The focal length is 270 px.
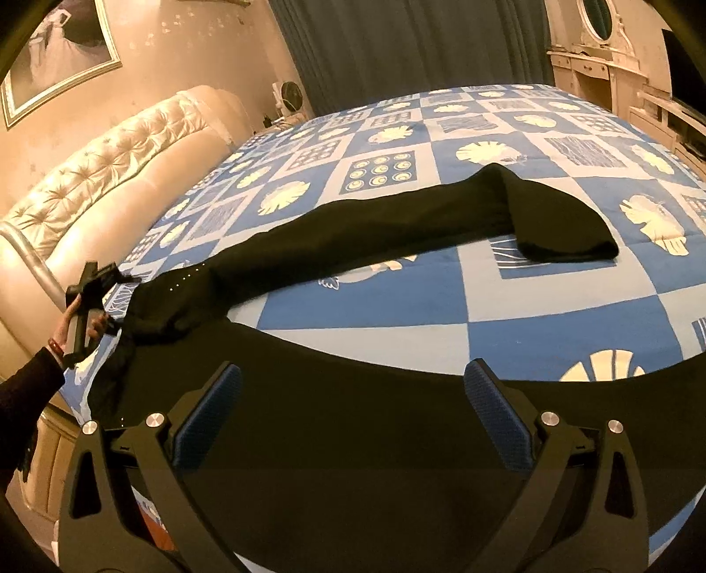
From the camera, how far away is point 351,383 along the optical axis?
0.21 meters

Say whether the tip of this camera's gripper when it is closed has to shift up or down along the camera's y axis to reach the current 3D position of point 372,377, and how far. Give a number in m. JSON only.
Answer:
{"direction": "down", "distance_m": 0.037}

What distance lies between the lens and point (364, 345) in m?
0.24

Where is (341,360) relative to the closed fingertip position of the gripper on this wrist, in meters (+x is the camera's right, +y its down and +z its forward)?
(-0.011, 0.028, 0.100)

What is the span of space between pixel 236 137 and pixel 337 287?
63.19 inches

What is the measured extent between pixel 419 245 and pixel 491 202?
0.12 m

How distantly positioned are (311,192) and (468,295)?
0.41m

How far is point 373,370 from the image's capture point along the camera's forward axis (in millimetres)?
214

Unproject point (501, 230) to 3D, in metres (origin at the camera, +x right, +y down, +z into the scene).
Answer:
(0.174, -0.065, 0.280)

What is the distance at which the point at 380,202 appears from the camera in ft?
1.19

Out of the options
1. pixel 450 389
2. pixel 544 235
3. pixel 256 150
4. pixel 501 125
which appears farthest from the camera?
pixel 256 150

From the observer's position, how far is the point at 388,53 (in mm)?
1913

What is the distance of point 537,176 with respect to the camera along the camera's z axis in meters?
0.34

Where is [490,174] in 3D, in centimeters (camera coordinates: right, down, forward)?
(18.6, -15.0, 31.1)

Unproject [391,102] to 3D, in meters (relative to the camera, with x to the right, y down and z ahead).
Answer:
(0.194, -0.918, 1.128)

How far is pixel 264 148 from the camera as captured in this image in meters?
1.21

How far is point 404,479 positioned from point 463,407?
6.5cm

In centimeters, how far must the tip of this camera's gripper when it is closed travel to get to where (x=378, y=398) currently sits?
8.4

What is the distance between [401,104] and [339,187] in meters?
0.85

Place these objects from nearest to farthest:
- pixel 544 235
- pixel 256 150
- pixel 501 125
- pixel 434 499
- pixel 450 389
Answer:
pixel 434 499 → pixel 450 389 → pixel 544 235 → pixel 501 125 → pixel 256 150

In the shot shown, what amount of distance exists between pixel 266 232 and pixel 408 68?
270.7 centimetres

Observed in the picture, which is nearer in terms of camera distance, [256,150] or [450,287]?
[450,287]

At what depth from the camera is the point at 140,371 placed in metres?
0.30

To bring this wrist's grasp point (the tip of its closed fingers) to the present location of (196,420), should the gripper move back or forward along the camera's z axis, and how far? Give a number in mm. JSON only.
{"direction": "back", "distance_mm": 60}

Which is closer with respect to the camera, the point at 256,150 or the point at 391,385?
the point at 391,385

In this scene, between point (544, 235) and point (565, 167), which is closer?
point (544, 235)

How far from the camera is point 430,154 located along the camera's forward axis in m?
0.50
